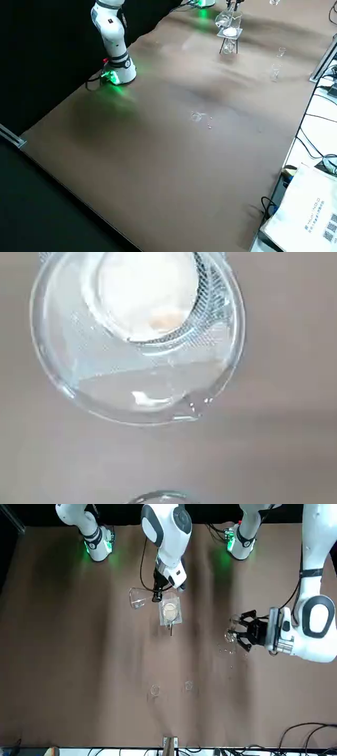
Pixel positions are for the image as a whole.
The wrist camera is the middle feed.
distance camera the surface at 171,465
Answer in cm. Roughly 49.3 cm from the viewpoint.
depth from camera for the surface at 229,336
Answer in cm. 29.1 cm or so.
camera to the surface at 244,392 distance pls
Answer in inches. I'd estimate 17.8 in.
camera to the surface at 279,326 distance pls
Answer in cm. About 42.2 cm.
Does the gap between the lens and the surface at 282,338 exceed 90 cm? No
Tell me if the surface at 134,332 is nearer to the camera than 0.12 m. No
